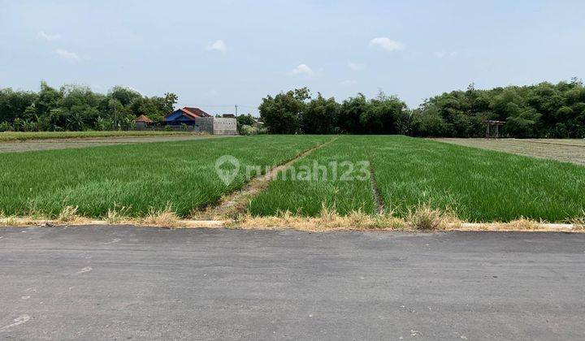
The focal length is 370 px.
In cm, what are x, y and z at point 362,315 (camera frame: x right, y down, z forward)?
(39, 80, 205)

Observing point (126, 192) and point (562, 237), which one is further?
point (126, 192)

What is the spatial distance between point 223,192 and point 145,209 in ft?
5.86

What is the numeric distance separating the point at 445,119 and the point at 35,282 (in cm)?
5357

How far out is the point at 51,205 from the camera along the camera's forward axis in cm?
454

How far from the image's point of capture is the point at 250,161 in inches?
453

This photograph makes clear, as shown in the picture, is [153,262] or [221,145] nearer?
[153,262]

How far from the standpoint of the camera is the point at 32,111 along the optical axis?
64.6 metres

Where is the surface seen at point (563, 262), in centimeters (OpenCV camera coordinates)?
(210, 71, 289)

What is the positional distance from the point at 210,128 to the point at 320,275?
62.2 meters

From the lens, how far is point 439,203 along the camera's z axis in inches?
185

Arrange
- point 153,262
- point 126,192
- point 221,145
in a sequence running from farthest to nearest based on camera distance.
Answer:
point 221,145 → point 126,192 → point 153,262

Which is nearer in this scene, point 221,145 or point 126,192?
point 126,192

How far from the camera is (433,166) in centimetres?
982

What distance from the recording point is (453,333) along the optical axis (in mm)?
1880

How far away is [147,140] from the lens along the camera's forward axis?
113 ft

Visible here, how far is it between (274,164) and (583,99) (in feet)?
163

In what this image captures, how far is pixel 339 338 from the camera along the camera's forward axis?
6.03 ft

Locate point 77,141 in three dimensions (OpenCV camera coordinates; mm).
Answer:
(-17854, -2396, 31000)

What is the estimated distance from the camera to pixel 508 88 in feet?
174

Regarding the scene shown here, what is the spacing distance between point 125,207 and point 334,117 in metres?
54.3

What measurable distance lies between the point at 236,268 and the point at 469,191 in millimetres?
4219

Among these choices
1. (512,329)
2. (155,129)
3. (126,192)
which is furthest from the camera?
(155,129)
